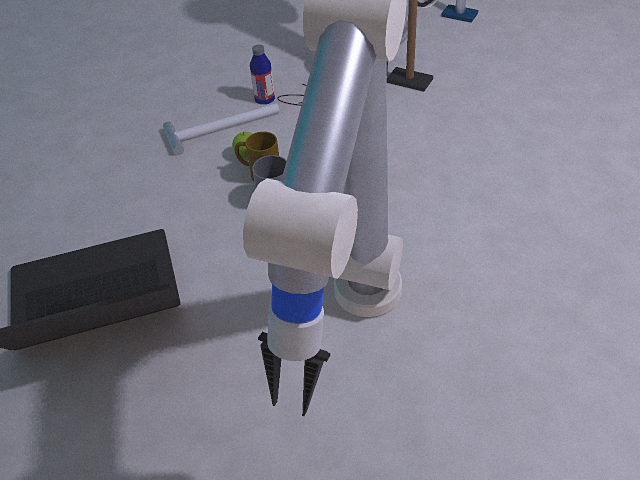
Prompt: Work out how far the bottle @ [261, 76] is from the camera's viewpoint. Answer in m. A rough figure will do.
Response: 1.8m.

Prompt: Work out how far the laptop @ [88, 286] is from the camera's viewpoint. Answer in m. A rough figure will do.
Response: 1.4m.

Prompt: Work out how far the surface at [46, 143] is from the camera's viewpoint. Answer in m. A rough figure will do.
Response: 1.8m.

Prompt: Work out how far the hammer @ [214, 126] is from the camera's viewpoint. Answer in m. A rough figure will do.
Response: 1.7m.

